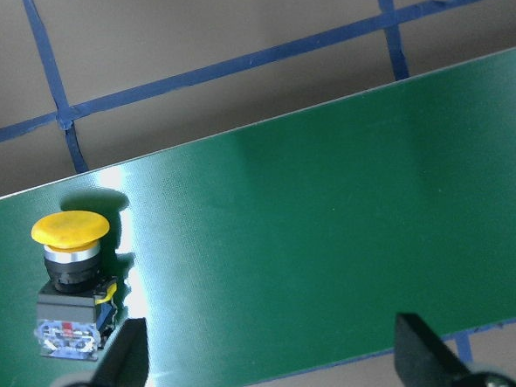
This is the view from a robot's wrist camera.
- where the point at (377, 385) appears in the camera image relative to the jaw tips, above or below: below
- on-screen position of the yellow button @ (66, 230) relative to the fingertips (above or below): above
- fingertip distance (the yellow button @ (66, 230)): 5.1 in
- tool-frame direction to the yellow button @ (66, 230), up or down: up
